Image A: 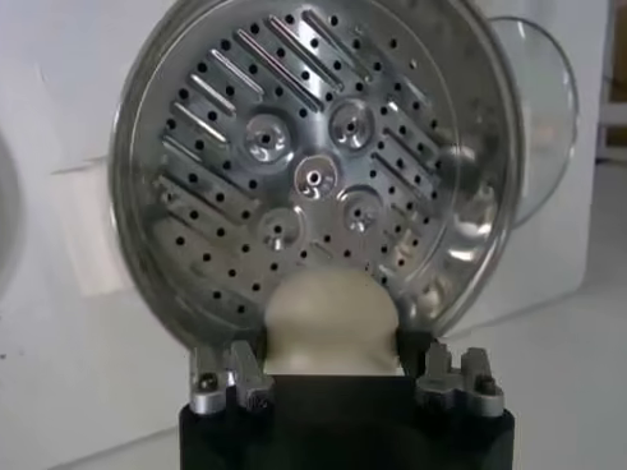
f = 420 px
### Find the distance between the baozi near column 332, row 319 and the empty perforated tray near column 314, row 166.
Looks like 175 millimetres.

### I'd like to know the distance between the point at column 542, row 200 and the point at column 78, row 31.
About 628 millimetres apart.

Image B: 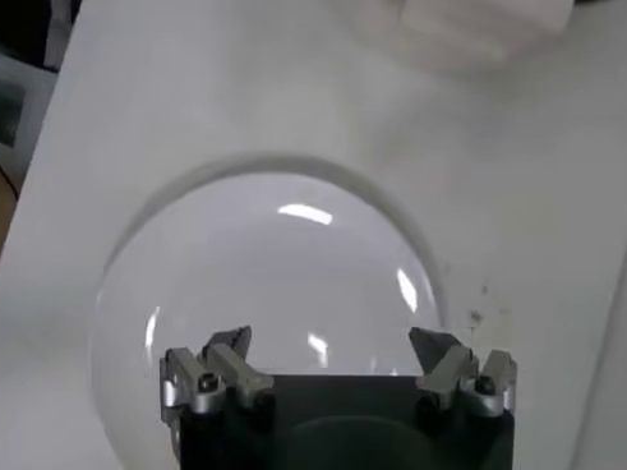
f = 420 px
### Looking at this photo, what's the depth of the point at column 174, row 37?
381 millimetres from the camera.

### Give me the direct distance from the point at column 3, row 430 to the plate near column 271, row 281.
~268 millimetres

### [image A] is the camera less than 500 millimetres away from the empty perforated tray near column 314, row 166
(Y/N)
Y

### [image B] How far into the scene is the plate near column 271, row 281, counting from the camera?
Approximately 392 millimetres.

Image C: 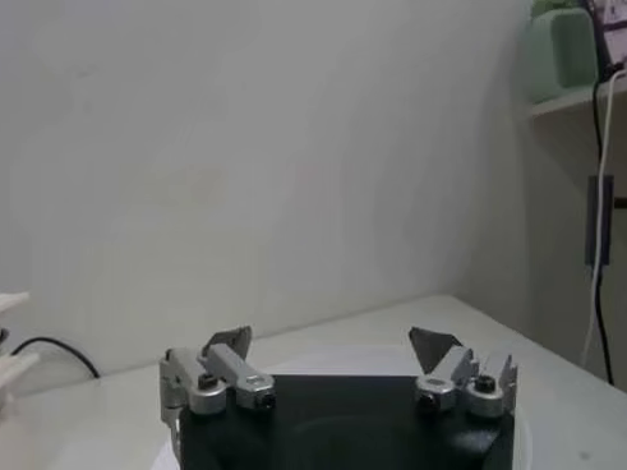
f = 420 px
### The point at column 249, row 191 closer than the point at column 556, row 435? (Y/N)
N

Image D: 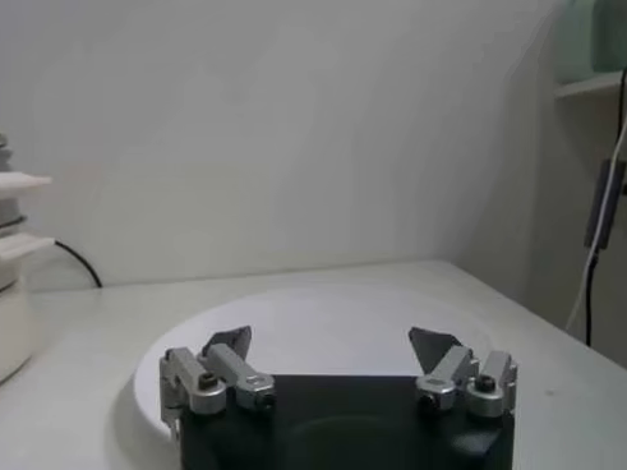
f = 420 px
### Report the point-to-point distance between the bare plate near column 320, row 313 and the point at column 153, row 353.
Just about 201 millimetres.

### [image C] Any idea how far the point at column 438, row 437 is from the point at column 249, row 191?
It's about 562 millimetres.

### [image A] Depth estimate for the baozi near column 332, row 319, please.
About 192 millimetres.

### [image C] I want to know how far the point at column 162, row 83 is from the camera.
I'd estimate 603 millimetres.

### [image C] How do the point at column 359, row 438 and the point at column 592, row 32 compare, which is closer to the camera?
The point at column 359, row 438 is closer.

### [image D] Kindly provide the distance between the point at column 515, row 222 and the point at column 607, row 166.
roughly 200 millimetres

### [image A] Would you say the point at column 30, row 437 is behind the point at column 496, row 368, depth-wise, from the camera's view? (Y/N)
N

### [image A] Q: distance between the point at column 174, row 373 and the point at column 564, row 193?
roughly 612 millimetres

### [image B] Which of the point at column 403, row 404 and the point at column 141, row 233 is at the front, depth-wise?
Closer: the point at column 403, row 404

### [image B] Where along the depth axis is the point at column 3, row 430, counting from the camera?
Roughly 363 millimetres.

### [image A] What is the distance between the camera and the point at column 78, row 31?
The point at column 78, row 31 sits about 386 millimetres away.

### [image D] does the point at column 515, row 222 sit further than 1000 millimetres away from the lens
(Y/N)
N

